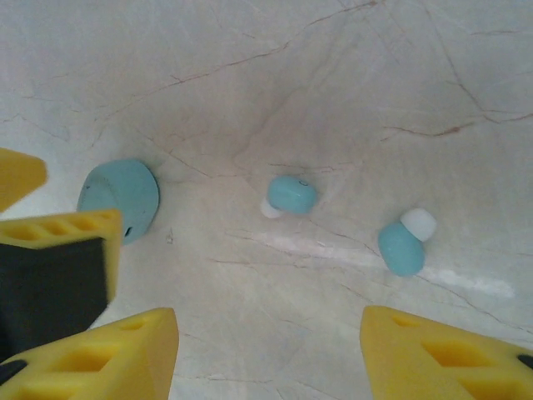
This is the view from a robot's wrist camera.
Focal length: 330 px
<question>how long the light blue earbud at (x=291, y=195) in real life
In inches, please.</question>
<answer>0.9 in</answer>
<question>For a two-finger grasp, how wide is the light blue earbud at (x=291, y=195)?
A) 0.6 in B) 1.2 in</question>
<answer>A) 0.6 in</answer>
